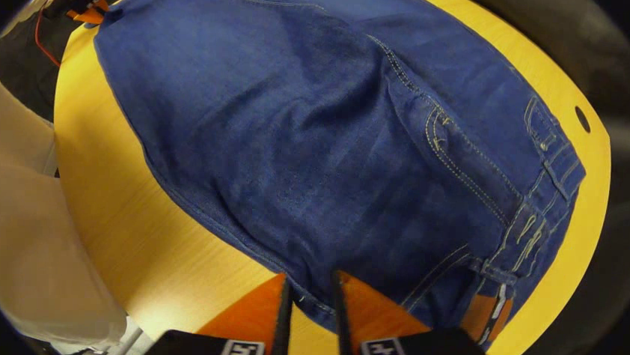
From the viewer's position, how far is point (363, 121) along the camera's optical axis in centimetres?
16.5

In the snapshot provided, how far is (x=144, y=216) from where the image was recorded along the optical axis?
0.154 m

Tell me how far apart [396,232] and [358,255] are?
28 mm

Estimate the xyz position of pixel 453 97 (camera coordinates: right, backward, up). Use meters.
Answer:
(0.118, -0.171, 0.077)

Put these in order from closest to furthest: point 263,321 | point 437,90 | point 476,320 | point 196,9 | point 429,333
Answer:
1. point 429,333
2. point 263,321
3. point 476,320
4. point 437,90
5. point 196,9

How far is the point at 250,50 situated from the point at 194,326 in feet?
0.879

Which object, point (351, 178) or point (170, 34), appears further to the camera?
point (170, 34)

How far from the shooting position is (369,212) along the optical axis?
14.8 centimetres

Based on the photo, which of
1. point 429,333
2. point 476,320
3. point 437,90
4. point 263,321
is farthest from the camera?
point 437,90

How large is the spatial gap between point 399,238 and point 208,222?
4.97 inches

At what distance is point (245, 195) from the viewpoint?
15.4 cm

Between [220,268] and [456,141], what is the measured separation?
0.199 m

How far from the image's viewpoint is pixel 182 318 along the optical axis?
13.4 cm

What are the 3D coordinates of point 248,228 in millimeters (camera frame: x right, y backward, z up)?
(-42, -148, -37)

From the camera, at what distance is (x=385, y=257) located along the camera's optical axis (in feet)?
0.451

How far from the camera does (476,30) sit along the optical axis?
8.70 inches

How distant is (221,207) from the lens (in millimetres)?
152

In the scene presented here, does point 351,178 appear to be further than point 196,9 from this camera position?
No

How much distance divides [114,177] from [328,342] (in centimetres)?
23.2

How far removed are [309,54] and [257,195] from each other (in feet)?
0.461

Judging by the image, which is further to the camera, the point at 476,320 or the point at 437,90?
the point at 437,90

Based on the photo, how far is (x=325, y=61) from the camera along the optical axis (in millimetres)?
180

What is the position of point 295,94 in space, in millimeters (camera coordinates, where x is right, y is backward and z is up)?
(-14, -172, 71)
